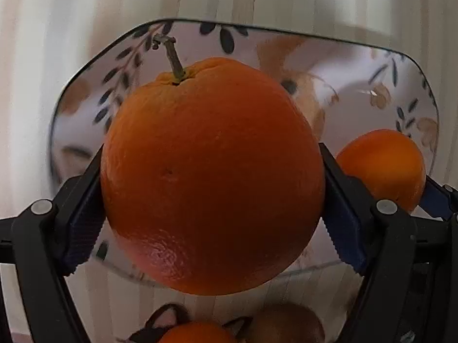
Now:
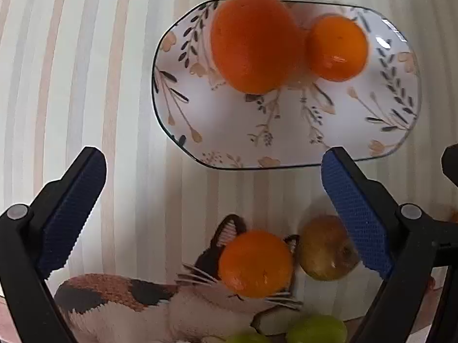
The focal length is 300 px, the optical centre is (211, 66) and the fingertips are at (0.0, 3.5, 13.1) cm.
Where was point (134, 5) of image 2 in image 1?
[30, 4]
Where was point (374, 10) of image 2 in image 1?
[410, 57]
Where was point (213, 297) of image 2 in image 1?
out of view
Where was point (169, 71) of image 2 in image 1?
[80, 143]
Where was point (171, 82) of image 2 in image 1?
[86, 159]
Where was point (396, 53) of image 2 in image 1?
[417, 118]
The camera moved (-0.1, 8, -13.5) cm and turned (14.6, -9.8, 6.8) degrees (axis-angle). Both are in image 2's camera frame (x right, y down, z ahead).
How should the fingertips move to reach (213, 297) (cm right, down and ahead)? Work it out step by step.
In image 1: out of view, so can't triangulate
Depth ~ 23.3 cm
Right of the camera ~ 0.2 cm
Down from the camera ~ 23.0 cm
From the fingertips = (right, down, depth) - fingertips = (0.2, 23.0, 23.3) - (0.0, 3.5, 13.1) = (0.2, 19.5, 10.2) cm
Between the fingers? no
